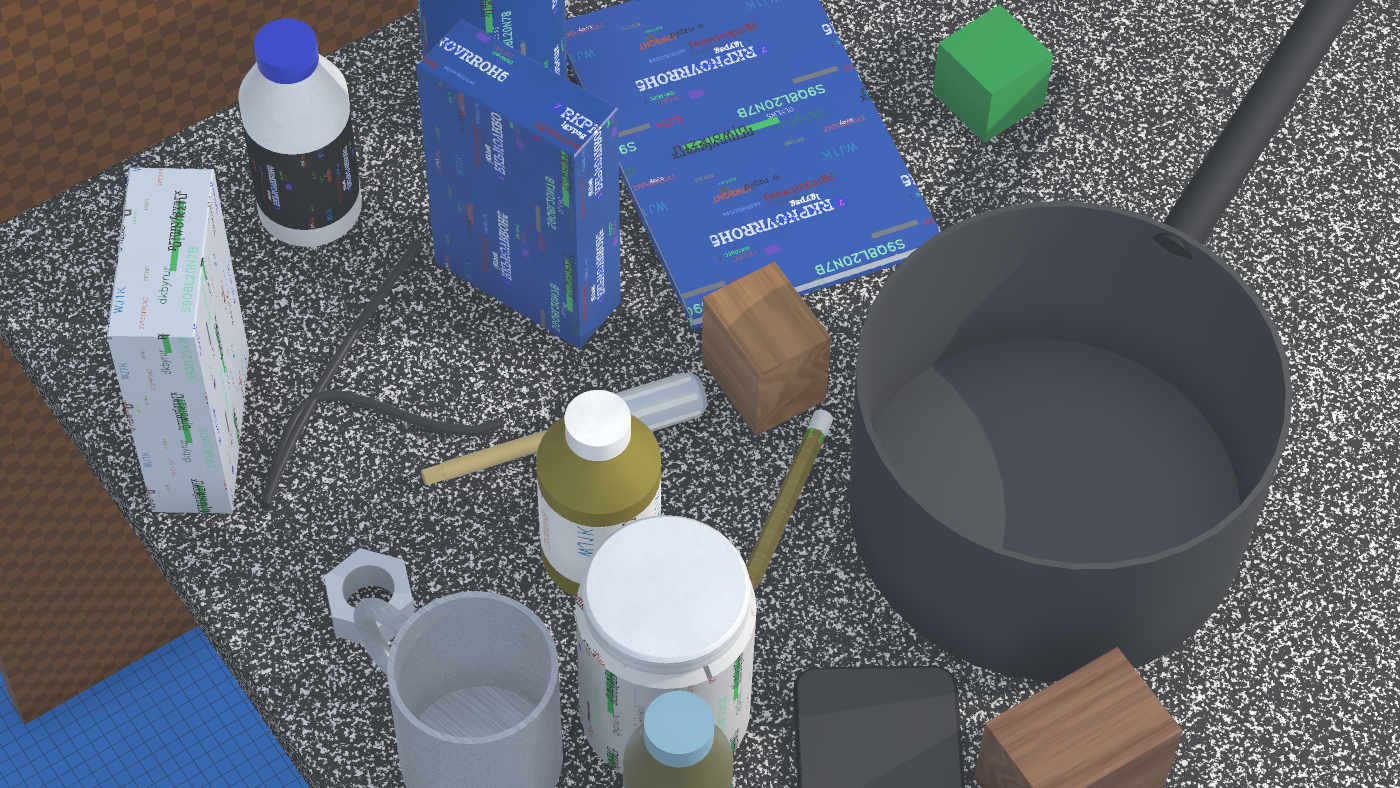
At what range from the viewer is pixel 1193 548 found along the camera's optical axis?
56.45 inches

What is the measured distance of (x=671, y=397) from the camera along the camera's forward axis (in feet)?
5.177

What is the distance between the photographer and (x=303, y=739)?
1501 millimetres

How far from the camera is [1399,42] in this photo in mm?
1730

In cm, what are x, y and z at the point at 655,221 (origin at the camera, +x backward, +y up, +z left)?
(-164.7, 8.8, 2.3)

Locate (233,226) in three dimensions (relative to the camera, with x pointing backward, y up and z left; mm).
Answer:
(-1655, 86, 240)

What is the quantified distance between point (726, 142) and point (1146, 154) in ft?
0.724

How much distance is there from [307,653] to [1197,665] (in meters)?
0.422

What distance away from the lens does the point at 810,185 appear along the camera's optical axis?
1.661 m

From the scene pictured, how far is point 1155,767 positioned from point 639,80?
0.471m

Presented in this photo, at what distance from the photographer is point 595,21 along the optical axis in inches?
67.54

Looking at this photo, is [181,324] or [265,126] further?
[265,126]

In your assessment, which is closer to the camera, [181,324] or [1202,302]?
[181,324]

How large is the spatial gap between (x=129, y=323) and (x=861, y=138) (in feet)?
1.407

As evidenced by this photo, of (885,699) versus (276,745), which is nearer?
(885,699)

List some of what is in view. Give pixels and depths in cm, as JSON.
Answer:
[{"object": "bottle", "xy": [593, 481], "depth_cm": 146.4}, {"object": "block", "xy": [765, 348], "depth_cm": 155.2}]

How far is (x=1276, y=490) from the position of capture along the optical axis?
158.1 centimetres

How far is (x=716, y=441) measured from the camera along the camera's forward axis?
1.591 m
